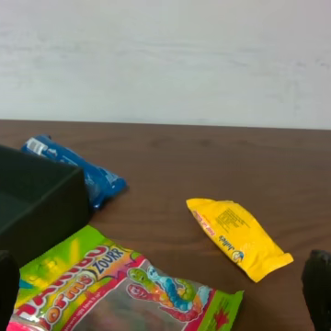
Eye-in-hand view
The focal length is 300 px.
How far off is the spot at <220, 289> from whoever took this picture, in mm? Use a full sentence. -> Relative to the camera, the spot at <220, 289> sits at a depth of 287 mm.
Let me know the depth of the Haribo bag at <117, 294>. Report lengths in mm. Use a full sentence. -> Looking through the camera, the Haribo bag at <117, 294> is about 245 mm away.
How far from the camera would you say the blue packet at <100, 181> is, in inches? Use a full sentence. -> The distance from the camera to the blue packet at <100, 181> is 15.0 in.
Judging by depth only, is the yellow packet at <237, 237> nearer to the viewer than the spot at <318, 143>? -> yep
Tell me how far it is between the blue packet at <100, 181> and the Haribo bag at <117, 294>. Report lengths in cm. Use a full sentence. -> The direct distance between the blue packet at <100, 181> and the Haribo bag at <117, 294> works out to 16.7 cm.
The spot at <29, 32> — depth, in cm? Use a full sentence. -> The distance between the lens and the spot at <29, 32> is 52.9 cm.
